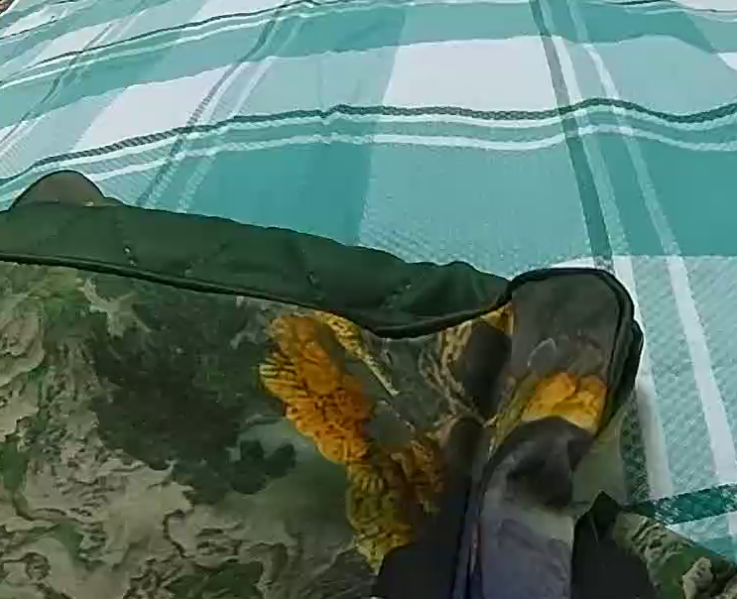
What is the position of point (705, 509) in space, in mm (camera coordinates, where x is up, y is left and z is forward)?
(-45, -71, 110)

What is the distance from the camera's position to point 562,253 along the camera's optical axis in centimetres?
17.2

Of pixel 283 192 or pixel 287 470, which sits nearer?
pixel 287 470

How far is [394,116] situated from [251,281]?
12.2cm

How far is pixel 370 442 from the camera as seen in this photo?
0.120 metres

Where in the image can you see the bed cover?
[719,148]

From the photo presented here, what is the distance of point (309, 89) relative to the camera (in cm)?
27.2

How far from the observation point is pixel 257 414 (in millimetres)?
124

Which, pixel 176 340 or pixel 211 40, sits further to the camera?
pixel 211 40

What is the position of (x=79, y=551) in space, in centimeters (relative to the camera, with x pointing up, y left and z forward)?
(-4.9, 6.3, 10.9)

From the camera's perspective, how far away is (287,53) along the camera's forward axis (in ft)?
1.008

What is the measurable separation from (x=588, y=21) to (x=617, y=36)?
25 mm

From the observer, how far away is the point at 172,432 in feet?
0.396

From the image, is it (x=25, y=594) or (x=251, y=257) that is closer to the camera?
(x=25, y=594)

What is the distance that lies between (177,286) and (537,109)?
6.30 inches

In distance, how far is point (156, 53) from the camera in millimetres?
357

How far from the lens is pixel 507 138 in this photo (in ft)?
0.720
